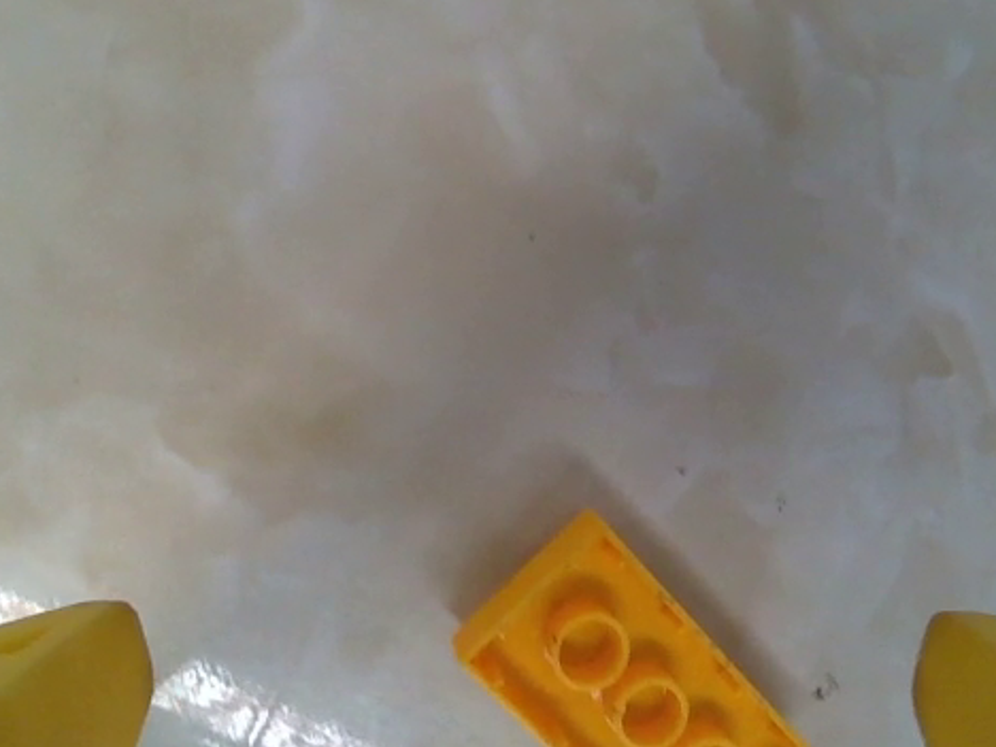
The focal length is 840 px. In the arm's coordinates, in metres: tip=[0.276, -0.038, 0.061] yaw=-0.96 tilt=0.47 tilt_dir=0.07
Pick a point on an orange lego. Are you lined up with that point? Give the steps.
Orange lego: at (584, 645)
Spot straight below the gripper: (455, 530)
Error right in the image ≈ 0.020 m
Error up in the image ≈ -0.017 m
Image right, in the arm's axes = (cos(yaw), sin(yaw)) = (cos(-0.96), sin(-0.96)) = (0.574, -0.819)
Image up, in the arm's axes = (-sin(yaw), cos(yaw)) = (0.819, 0.574)
Move = error right * image right + error up * image up = 0.020 * (0.574, -0.819) + (-0.017) * (0.819, 0.574) = (-0.002, -0.026) m
Target = tip + move = (0.276, -0.038) + (-0.002, -0.026) = (0.274, -0.064) m
Length of the move = sqrt((-0.002)^2 + (-0.026)^2) = 0.026 m
Lined up (within 0.02 m)? 0.026 >= 0.02, so no
